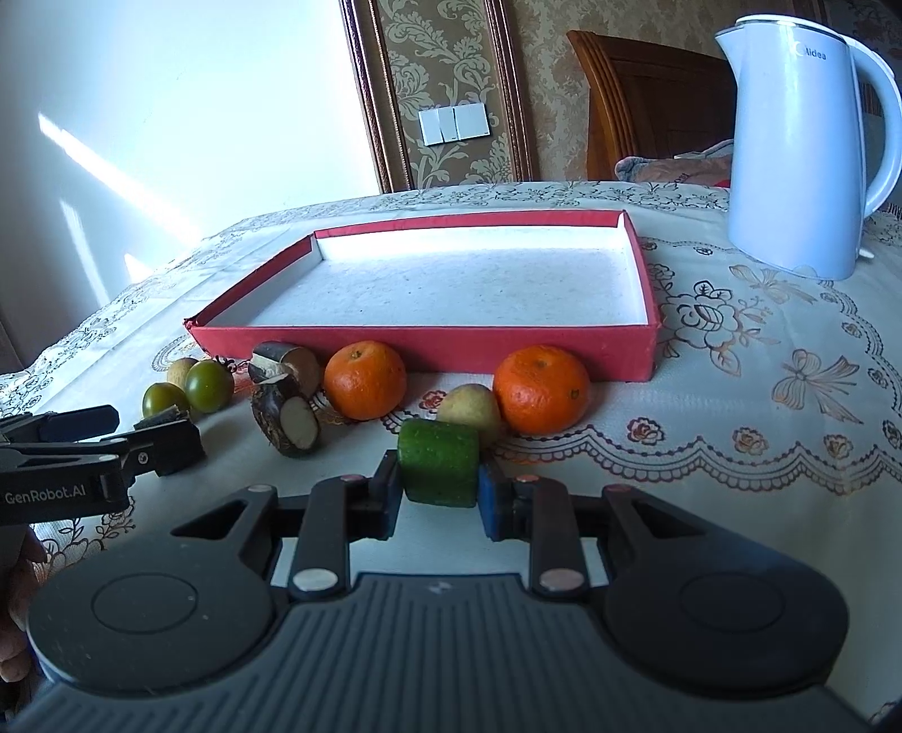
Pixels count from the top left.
Tell me how wide the green chunk is. Round it.
Answer: Best guess: 1 inch.
